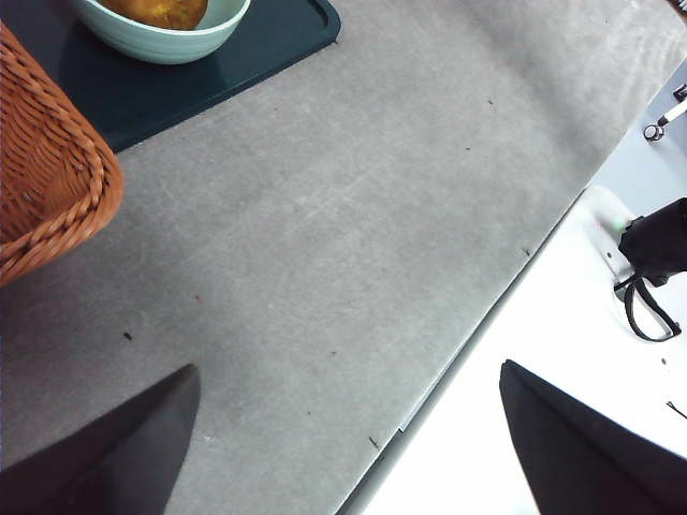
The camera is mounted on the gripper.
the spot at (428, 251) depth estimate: 38.0 cm
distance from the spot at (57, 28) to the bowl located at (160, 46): 7.9 cm
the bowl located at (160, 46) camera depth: 30.4 cm
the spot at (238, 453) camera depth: 27.2 cm
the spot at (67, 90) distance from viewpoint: 30.7 cm
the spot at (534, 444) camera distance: 10.2 cm
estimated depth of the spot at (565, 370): 38.7 cm
